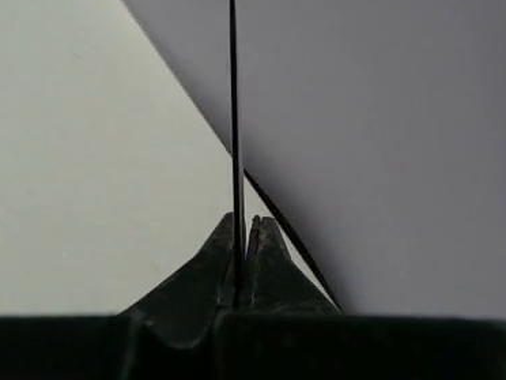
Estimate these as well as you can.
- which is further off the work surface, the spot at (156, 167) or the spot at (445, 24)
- The one that's higher is the spot at (445, 24).
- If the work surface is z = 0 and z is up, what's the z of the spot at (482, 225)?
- The spot at (482, 225) is 0.240 meters above the work surface.
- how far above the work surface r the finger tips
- The fingertips are 0.260 meters off the work surface.
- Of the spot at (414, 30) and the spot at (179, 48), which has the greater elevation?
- Of the spot at (414, 30) and the spot at (179, 48), the spot at (414, 30) is higher.
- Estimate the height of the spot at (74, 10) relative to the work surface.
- Measured up from the work surface, the spot at (74, 10) is at 0.000 meters.
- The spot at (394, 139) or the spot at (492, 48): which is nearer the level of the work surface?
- Of the spot at (394, 139) and the spot at (492, 48), the spot at (394, 139) is lower.
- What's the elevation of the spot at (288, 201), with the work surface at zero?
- Relative to the work surface, the height of the spot at (288, 201) is 0.025 meters.
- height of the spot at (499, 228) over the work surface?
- Measured up from the work surface, the spot at (499, 228) is at 0.256 meters.
